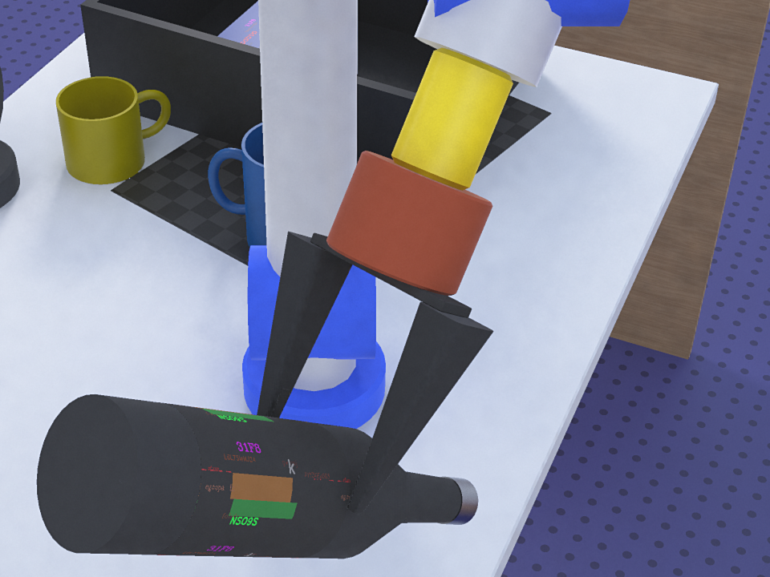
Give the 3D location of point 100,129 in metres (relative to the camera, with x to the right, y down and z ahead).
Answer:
(-0.280, -0.157, 1.355)

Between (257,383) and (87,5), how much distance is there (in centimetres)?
51.7

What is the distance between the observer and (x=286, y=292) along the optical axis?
78.6 cm

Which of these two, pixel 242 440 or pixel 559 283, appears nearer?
pixel 242 440

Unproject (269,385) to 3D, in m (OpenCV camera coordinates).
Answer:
(-0.067, 0.056, 0.792)

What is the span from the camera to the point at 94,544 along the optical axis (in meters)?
0.647

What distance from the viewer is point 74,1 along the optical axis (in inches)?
118.93

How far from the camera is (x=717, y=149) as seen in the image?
194.2cm

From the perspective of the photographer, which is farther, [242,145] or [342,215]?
[242,145]

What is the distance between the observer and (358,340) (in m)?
1.084

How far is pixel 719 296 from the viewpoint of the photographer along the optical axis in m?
2.315

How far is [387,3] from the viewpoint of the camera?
161.5 cm

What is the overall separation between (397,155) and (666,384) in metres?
1.499

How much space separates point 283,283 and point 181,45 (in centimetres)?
67.9

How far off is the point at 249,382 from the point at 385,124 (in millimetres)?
332

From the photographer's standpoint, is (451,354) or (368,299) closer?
(451,354)

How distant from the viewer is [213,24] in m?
1.636
